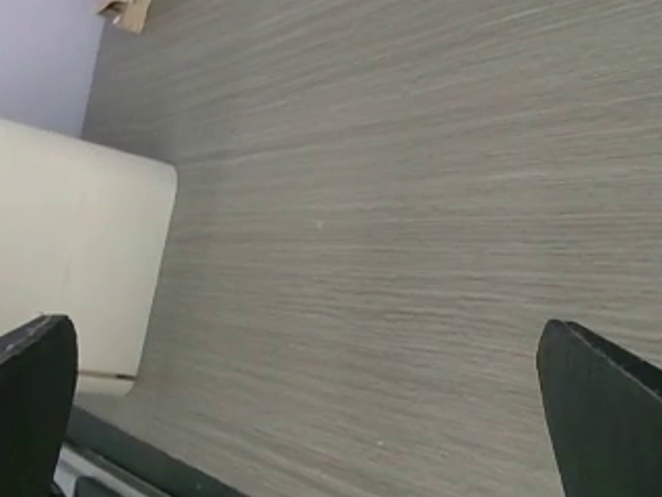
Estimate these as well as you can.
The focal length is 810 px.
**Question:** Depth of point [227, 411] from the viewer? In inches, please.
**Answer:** Around 21.6 inches.

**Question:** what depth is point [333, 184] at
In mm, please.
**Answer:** Around 500 millimeters.

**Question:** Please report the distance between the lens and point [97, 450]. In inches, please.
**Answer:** Around 27.9 inches.

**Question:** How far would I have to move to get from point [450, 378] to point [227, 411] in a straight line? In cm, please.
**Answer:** Around 20.3 centimeters.

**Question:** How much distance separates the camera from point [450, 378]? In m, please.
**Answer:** Around 0.397 meters.

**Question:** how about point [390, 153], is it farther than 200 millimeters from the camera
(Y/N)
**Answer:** Y.

